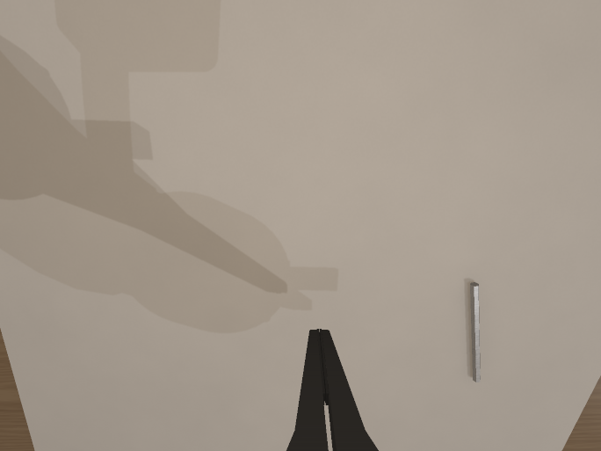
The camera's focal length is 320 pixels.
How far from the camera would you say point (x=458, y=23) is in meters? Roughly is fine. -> 0.11 m
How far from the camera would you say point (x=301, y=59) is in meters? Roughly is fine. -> 0.12 m
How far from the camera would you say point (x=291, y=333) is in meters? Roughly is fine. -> 0.16 m
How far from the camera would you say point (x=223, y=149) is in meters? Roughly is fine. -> 0.13 m
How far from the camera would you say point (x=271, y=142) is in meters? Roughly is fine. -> 0.13 m
